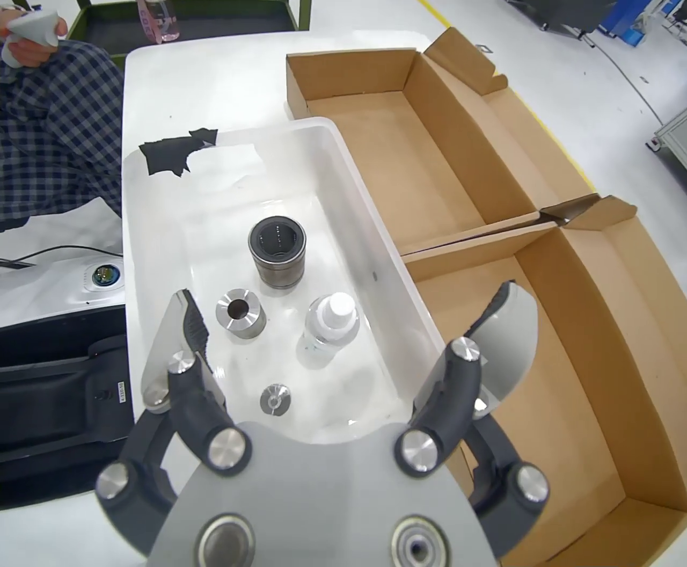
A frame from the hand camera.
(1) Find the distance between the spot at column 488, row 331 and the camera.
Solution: 0.087 metres
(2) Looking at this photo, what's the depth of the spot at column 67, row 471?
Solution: 0.431 metres
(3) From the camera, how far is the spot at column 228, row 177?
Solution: 0.268 metres
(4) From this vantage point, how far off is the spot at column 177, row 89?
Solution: 0.381 metres
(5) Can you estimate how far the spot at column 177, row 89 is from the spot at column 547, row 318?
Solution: 0.617 metres
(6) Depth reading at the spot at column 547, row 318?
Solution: 0.302 metres
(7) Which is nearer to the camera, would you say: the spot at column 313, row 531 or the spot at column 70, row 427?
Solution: the spot at column 313, row 531
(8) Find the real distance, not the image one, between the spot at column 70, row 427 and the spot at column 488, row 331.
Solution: 0.715 metres
